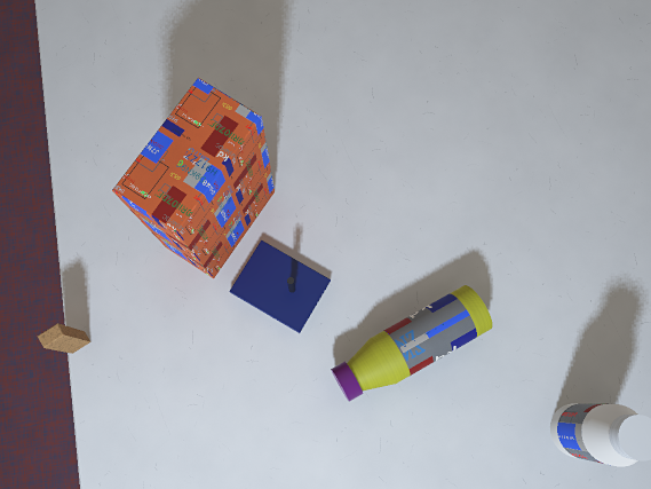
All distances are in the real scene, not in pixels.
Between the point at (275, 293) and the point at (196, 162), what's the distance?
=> 159 mm.
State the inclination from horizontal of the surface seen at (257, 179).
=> 90 degrees.
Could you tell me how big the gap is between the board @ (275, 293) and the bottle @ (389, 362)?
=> 42 mm.
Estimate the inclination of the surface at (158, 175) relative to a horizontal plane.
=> 0 degrees.
